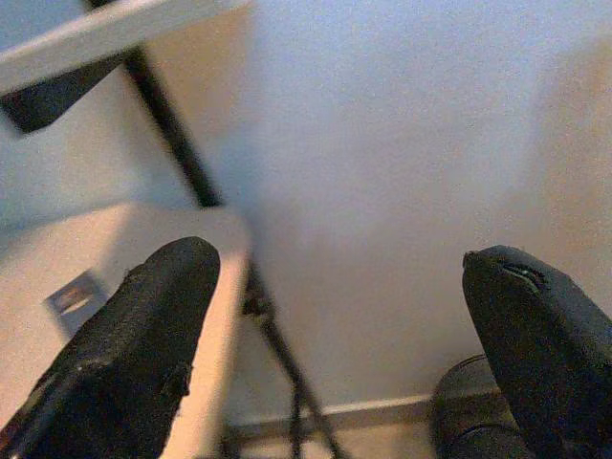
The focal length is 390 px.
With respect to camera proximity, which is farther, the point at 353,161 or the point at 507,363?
the point at 353,161

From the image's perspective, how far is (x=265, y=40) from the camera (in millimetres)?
353

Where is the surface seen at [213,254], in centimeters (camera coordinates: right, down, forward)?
(-2.4, 0.6, 9.9)

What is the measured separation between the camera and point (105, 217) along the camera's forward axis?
44.6cm

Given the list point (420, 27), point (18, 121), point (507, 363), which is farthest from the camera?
point (420, 27)

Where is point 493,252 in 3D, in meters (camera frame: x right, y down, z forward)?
(0.043, 0.005, 0.092)

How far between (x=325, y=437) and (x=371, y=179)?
22.81 inches

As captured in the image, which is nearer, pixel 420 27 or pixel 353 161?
pixel 420 27

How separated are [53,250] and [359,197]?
1.152 ft

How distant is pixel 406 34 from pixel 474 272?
12.80 inches

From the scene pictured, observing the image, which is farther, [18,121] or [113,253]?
[113,253]

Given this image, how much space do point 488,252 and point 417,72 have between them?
0.331 meters

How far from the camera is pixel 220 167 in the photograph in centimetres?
43.3

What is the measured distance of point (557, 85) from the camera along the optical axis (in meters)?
0.385

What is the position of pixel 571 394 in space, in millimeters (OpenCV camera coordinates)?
(43, 27, 64)

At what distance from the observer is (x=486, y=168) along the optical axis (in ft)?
1.461

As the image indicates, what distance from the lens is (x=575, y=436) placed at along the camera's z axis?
6.3 centimetres

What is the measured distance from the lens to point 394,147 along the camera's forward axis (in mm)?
429

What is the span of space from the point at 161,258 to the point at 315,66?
0.332 metres

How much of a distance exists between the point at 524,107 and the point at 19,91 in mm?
423

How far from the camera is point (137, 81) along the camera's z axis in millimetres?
327

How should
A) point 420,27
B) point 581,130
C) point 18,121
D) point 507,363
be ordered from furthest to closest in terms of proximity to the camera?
point 581,130
point 420,27
point 18,121
point 507,363

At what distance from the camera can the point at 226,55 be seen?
358 millimetres
